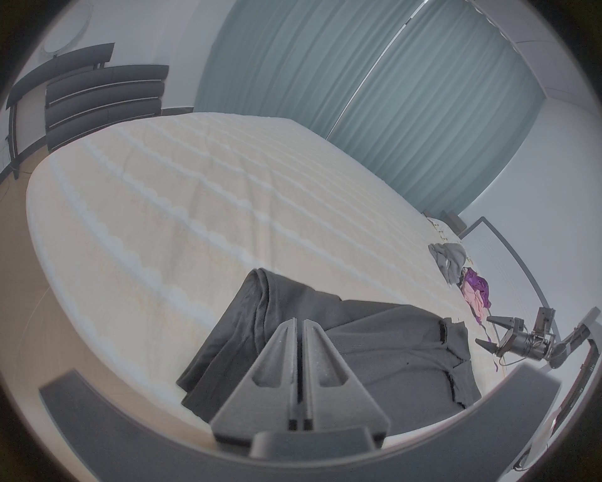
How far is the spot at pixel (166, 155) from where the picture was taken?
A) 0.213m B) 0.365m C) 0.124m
A
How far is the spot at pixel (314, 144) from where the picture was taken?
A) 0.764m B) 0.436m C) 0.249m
A
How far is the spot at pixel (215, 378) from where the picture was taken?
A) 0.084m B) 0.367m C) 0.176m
A
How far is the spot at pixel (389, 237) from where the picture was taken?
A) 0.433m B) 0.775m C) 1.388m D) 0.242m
A
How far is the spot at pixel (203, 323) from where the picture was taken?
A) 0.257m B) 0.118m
B
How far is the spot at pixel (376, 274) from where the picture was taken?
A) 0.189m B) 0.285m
B
